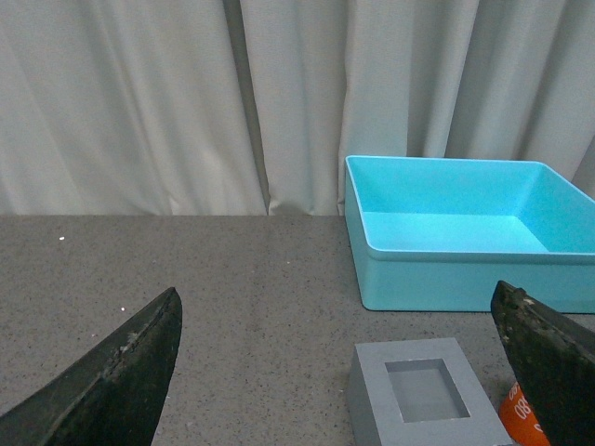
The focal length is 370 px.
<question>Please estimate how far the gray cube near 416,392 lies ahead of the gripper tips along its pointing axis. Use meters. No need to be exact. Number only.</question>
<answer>0.11</answer>
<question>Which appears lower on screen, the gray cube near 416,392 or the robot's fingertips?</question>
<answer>the gray cube near 416,392</answer>
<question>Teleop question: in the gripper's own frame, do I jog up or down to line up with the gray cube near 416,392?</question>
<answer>down</answer>
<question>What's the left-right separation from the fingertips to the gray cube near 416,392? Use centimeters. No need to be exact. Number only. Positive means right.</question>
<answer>8</answer>
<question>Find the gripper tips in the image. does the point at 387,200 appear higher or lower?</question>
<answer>higher</answer>
